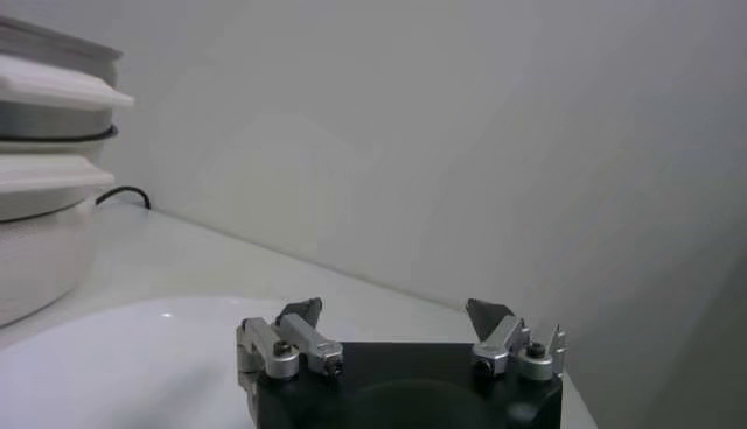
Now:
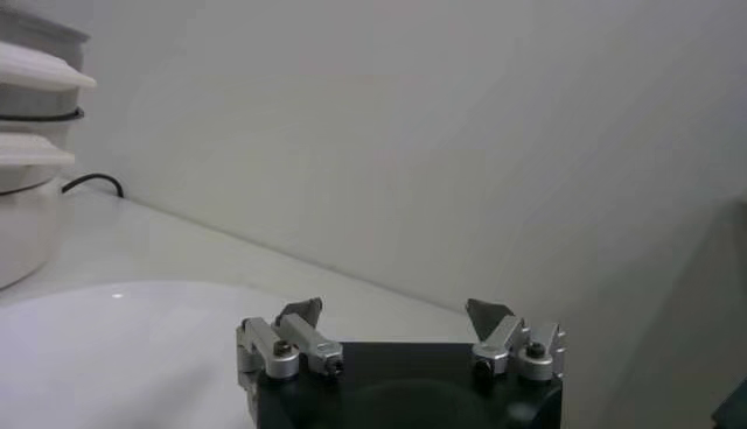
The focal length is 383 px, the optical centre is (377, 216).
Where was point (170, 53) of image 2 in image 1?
[195, 64]
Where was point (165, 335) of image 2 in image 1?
[203, 353]
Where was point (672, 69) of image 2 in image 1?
[715, 64]
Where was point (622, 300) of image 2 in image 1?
[662, 305]
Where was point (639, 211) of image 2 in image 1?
[679, 213]
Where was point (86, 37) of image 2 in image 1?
[120, 54]
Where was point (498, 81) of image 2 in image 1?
[529, 82]
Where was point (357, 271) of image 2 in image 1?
[385, 279]
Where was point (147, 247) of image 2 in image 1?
[177, 260]
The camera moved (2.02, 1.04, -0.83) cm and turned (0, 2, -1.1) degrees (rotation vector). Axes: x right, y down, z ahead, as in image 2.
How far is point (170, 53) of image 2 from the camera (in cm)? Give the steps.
Match in image 1: (195, 64)
Lens distortion: small
With the camera's turn undone = (195, 64) rotated by (0, -2, 1.1) degrees = (181, 58)
Shift in x = 181 − 170 = 11 px
Pixels from centre = 181 − 377 = -196 px
Depth = (focal length × move right − pixels from centre × move ahead) / shift = (383 × 2.02 − (-196) × (-0.83)) / 11 = (773.66 − 162.68) / 11 = 610.98 / 11 = 55.5 cm
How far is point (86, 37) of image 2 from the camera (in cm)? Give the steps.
Match in image 1: (120, 54)
Lens distortion: small
With the camera's turn undone = (120, 54) rotated by (0, -2, 1.1) degrees = (103, 45)
Shift in x = 103 − 86 = 17 px
Pixels from centre = 103 − 377 = -274 px
Depth = (focal length × move right − pixels from centre × move ahead) / shift = (383 × 2.02 − (-274) × (-0.83)) / 17 = (773.66 − 227.42) / 17 = 546.24 / 17 = 32.1 cm
